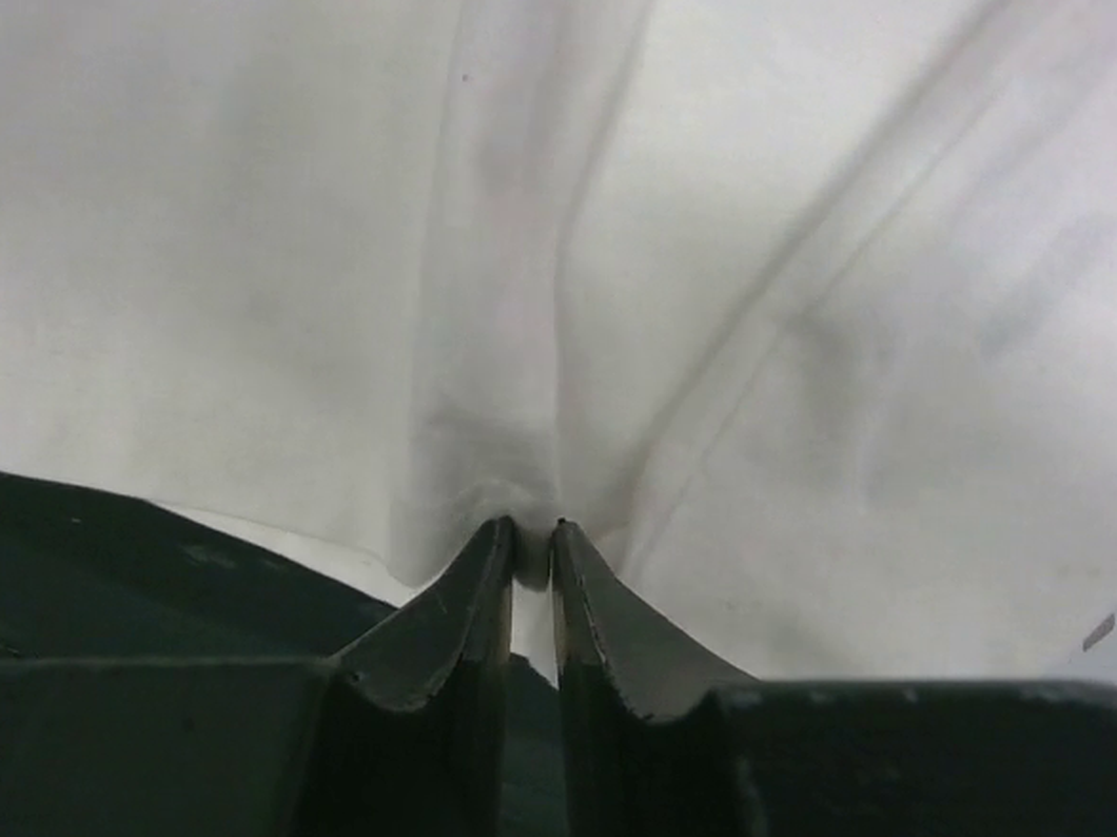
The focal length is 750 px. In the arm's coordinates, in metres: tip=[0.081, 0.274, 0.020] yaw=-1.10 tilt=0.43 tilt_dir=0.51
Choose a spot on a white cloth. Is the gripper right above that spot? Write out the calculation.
White cloth: pixel (733, 276)
Where the gripper would land: (531, 531)
Offset right in the picture ≈ 0.037 m
Offset up in the picture ≈ 0.051 m
Picture right, in the arm's axes = (cos(yaw), sin(yaw)) = (cos(-1.10), sin(-1.10)) = (0.454, -0.891)
Picture up, in the arm's axes = (-sin(yaw), cos(yaw)) = (0.891, 0.454)
Move = offset right × picture right + offset up × picture up = 0.037 × (0.454, -0.891) + 0.051 × (0.891, 0.454) = (0.062, -0.010) m
Goal = tip + move = (0.081, 0.274) + (0.062, -0.010) = (0.143, 0.264) m
Length of the move = √(0.062² + (-0.010)²) = 0.063 m
Lined up (within 0.02 m)? 0.063 ≥ 0.02, so no
